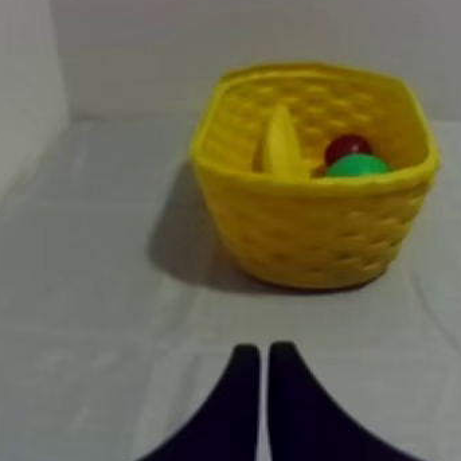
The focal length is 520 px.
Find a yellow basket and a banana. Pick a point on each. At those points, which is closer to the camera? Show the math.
Yellow basket: at (317, 225), depth ≈ 34.8 cm
Banana: at (280, 141), depth ≈ 51.5 cm
Depths: 34.8 < 51.5
Closer: yellow basket
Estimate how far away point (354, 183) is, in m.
0.33
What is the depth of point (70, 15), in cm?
62.4
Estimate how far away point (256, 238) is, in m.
0.37
